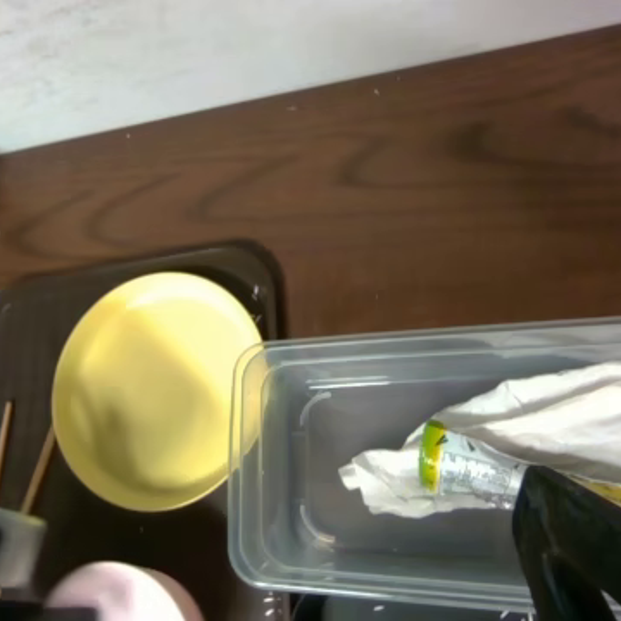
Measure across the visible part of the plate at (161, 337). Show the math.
Physical size ≈ 18.6 cm
Edges: (120, 506), (178, 274)
Size in the image = √((178 − 120)² + (506 − 274)²) = 239 px
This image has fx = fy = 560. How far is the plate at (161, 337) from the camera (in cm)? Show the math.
Depth = focal length × physical size ÷ size in the image = 560 × 18.6 ÷ 239 = 43.6 cm
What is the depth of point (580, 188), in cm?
39.0
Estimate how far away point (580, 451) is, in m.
0.321
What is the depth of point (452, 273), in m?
0.403
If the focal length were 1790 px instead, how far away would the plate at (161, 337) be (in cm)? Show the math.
Depth = focal length × physical size ÷ size in the image = 1790 × 18.6 ÷ 239 = 139.3 cm
